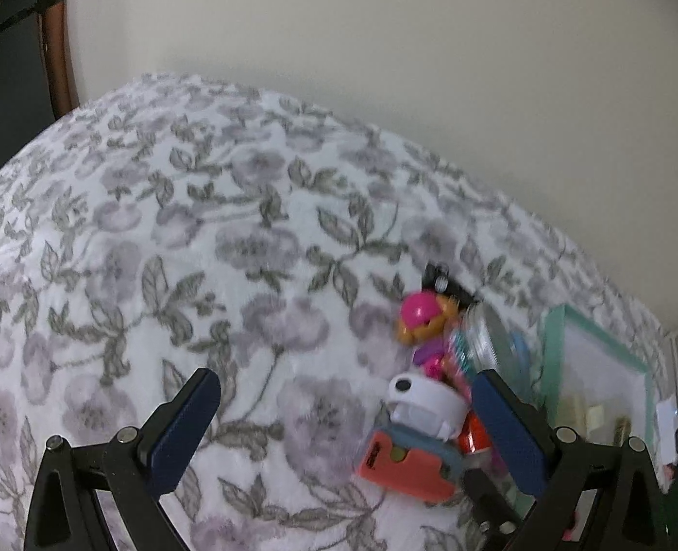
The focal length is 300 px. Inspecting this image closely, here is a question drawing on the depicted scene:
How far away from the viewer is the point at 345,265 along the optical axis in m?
0.26

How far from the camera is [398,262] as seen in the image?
10.67 inches

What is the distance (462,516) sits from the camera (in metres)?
0.15

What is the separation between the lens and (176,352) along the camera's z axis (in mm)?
187

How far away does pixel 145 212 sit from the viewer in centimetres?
25.0

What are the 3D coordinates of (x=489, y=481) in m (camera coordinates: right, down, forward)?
(0.082, 0.112, 0.118)

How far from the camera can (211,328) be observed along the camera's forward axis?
0.20 meters

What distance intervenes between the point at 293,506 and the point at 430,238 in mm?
266

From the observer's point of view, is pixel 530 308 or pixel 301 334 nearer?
pixel 301 334

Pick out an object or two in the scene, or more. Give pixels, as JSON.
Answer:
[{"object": "tray", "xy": [598, 366]}]

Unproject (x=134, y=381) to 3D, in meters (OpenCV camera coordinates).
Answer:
(-0.147, 0.074, 0.167)

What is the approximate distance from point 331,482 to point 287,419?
52mm

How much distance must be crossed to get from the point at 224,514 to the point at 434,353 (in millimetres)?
179

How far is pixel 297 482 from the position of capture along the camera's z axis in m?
0.16

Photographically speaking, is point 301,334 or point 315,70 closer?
point 301,334

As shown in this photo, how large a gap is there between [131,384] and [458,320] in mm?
233

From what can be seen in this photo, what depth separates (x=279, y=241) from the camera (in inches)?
10.21

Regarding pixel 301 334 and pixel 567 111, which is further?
pixel 567 111
